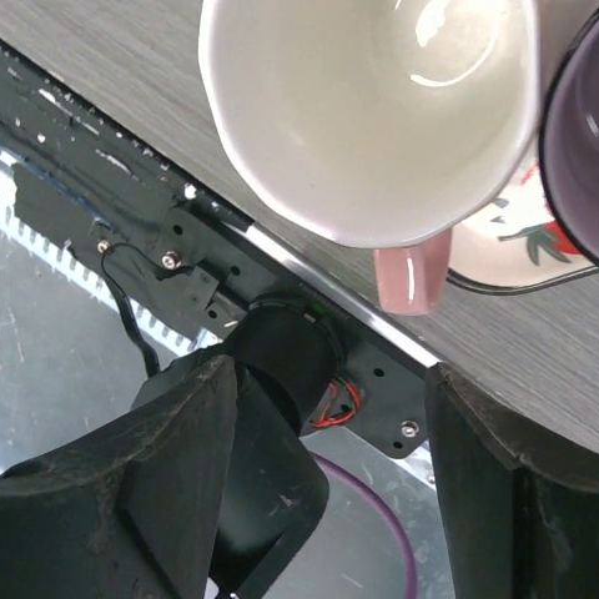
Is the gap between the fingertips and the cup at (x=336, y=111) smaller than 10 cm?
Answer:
yes
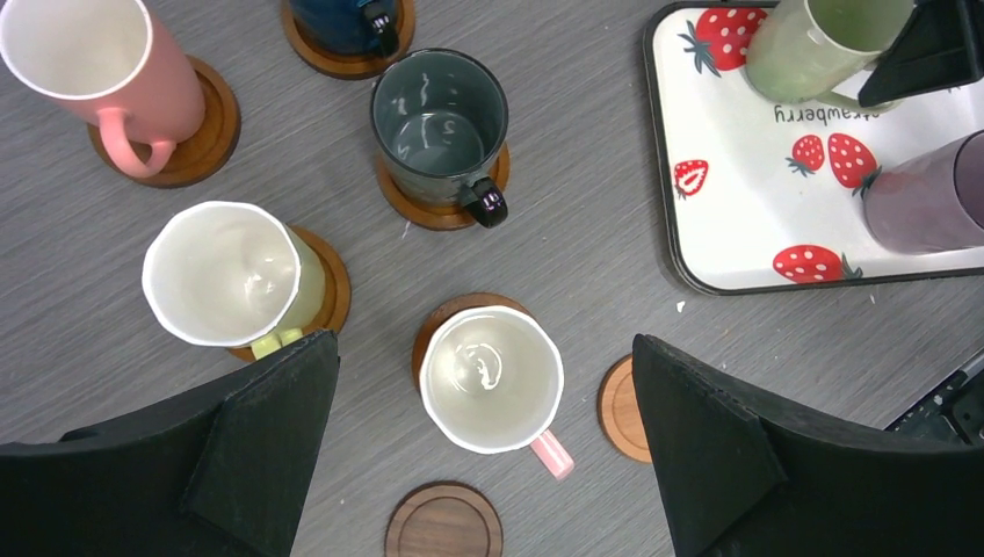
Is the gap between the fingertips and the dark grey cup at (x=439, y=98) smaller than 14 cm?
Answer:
no
